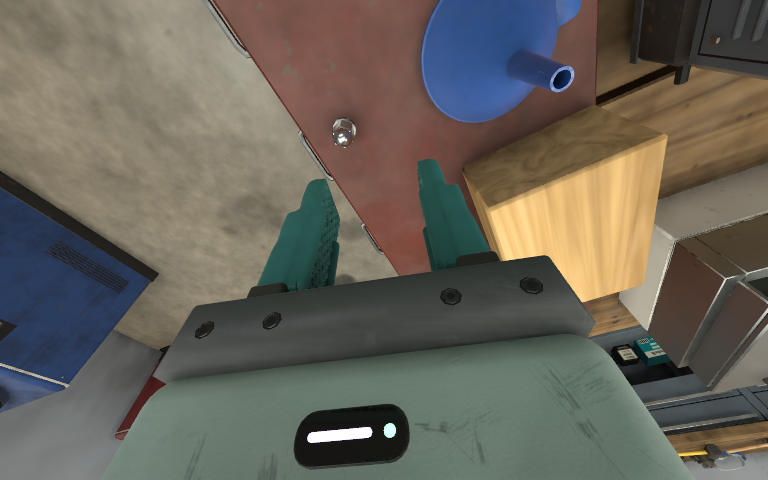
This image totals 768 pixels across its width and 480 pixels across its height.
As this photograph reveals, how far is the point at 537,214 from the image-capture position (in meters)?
0.24

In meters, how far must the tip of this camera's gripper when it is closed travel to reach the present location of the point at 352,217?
1.35

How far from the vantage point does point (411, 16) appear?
8.68 inches

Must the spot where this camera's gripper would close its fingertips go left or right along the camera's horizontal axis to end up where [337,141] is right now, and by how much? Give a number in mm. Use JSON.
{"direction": "left", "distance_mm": 39}

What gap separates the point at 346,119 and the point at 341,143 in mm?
32

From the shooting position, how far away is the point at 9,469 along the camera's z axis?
145.8 cm

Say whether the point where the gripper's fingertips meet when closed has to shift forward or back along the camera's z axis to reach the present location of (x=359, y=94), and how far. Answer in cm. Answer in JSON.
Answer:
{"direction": "forward", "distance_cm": 10.5}

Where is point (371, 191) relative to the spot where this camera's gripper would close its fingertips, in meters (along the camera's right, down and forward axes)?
(-0.010, -0.031, 0.173)

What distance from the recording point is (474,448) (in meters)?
0.04

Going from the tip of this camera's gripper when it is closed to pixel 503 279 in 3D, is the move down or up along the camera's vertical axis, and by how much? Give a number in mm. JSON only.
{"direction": "down", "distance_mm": 36}

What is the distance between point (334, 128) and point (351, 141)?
0.02m

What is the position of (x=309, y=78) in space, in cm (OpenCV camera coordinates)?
(-6.8, -14.7, 24.6)

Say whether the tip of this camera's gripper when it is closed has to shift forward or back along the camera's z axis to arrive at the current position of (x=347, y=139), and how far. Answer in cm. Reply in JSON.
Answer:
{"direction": "forward", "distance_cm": 9.9}

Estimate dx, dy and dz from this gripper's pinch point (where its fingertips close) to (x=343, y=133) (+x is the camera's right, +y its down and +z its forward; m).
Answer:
(-0.033, -0.071, 0.097)

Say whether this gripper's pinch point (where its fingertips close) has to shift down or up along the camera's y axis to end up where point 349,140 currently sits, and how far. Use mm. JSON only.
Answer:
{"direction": "up", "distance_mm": 66}

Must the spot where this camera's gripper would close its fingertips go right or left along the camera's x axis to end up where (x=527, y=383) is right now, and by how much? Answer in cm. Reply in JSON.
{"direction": "right", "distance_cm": 2.9}

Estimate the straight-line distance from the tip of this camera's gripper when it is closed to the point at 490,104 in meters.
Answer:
0.15

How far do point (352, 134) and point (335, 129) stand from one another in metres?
0.02

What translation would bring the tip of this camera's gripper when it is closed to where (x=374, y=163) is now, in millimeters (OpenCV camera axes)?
(-6, -58, 150)

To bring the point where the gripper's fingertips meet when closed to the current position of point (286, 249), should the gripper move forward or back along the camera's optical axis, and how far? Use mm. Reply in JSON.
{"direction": "back", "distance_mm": 50}
